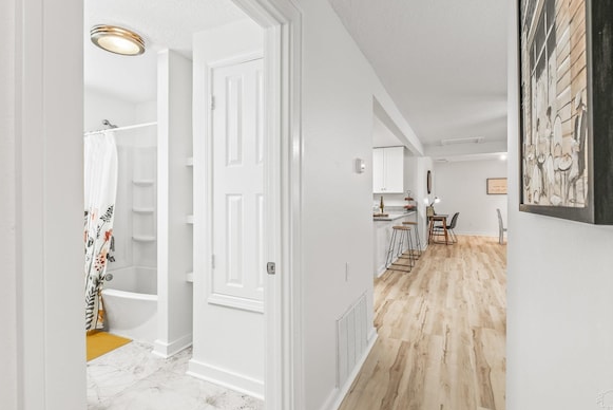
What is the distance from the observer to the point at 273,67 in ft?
4.55

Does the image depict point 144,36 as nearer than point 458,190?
Yes

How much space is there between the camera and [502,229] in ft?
25.7

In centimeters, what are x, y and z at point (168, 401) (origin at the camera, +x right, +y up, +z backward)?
(-90, -127, -199)

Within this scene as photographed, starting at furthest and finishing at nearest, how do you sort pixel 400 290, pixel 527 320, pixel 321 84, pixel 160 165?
pixel 400 290 → pixel 160 165 → pixel 321 84 → pixel 527 320

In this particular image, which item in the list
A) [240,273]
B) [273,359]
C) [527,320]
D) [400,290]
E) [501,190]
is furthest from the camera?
[501,190]

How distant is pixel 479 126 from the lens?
5.03 m

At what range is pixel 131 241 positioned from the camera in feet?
12.2

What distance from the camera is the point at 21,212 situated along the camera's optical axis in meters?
0.58

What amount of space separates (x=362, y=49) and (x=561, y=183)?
7.62 feet

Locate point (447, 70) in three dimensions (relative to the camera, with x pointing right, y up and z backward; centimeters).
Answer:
(138, 131, -282)

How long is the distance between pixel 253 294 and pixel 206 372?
0.72 m

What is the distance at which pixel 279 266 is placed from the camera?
4.63ft

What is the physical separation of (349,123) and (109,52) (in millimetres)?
2281

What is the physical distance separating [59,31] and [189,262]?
2.31 meters

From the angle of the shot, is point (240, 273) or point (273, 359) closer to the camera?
point (273, 359)

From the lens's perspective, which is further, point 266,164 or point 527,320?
point 266,164

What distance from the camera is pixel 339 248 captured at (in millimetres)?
2002

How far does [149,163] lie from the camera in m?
3.63

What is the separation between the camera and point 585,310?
16.2 inches

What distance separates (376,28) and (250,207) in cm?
155

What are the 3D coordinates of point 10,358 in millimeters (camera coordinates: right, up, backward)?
(-545, -283, -574)

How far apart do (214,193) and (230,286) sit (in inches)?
27.1
